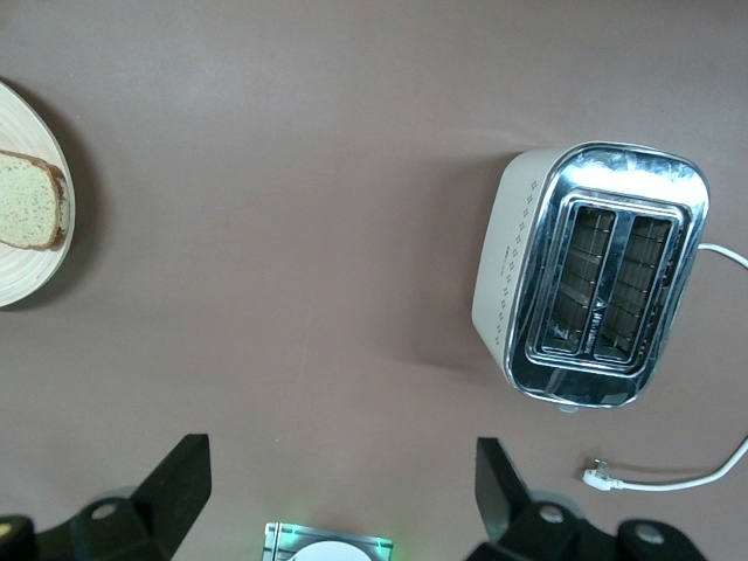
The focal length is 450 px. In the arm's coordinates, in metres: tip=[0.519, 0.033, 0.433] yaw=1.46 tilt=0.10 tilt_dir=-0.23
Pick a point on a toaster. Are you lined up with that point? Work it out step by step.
Toaster: pixel (591, 274)
Where the gripper would land: (368, 257)
Gap right in the image ≈ 0.213 m
Gap up in the image ≈ 0.008 m, after correcting for the viewing angle (in raw pixels, the point is below the landing spot)
Image right, in the arm's axes = (cos(yaw), sin(yaw)) = (cos(1.46), sin(1.46)) = (0.111, 0.994)
Image up, in the arm's axes = (-sin(yaw), cos(yaw)) = (-0.994, 0.111)
Move = gap right × image right + gap up × image up = 0.213 × (0.111, 0.994) + 0.008 × (-0.994, 0.111) = (0.016, 0.213) m
New position = tip + move = (0.519, 0.033) + (0.016, 0.213) = (0.535, 0.246) m
Distance to move = √(0.016² + 0.213²) = 0.214 m
Lined up (within 0.02 m)? 0.214 ≥ 0.02, so no
